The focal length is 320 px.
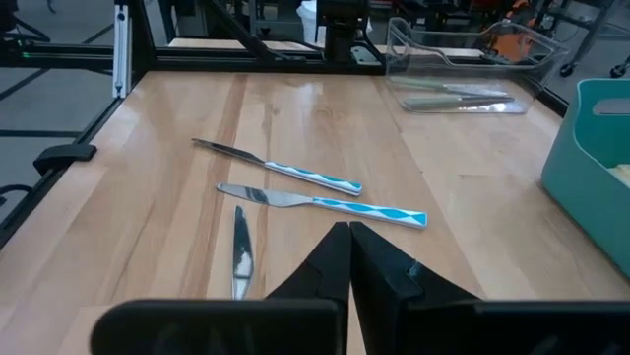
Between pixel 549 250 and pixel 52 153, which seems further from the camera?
pixel 52 153

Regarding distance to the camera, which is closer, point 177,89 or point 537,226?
point 537,226

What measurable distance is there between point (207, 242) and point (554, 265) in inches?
12.99

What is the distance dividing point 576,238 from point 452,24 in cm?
303.1

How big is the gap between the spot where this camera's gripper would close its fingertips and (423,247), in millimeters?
225

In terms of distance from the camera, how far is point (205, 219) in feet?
1.043

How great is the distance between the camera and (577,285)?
285 mm

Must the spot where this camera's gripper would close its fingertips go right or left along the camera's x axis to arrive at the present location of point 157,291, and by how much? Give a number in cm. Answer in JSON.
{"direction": "left", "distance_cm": 13.9}

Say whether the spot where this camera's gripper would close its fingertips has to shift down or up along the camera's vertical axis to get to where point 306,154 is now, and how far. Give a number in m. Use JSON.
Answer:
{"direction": "up", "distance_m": 0.050}

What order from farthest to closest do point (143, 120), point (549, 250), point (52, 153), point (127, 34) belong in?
point (127, 34) → point (143, 120) → point (52, 153) → point (549, 250)

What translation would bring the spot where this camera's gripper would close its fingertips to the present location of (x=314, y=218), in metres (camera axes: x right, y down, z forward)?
(-0.013, 0.022, 0.219)

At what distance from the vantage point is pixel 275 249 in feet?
0.967

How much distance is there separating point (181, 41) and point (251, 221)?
0.579 m

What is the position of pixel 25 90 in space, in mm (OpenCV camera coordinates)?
(-2092, -633, 2261)

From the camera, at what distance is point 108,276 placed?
263mm

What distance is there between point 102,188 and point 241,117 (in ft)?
0.669

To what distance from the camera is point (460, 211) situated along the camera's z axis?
0.348m

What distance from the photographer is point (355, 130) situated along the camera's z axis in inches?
18.28

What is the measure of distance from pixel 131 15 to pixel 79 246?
0.414 meters

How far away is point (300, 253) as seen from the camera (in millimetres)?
293

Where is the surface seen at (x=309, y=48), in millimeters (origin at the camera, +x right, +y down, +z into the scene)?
(-16, -279, 683)

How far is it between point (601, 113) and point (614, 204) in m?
0.137

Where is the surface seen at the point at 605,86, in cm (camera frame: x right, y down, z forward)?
(32.0, -10.2, 34.9)

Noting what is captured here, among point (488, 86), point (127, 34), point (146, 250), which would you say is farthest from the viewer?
point (488, 86)

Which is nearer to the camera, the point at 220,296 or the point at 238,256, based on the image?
the point at 220,296

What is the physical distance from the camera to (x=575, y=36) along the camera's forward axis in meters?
3.302

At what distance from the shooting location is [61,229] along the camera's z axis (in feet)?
0.973
